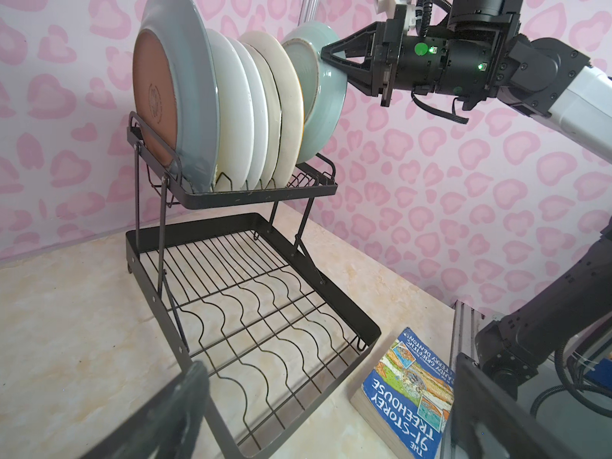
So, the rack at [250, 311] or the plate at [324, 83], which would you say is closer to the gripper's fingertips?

The plate.

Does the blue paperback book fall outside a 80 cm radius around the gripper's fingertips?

No.

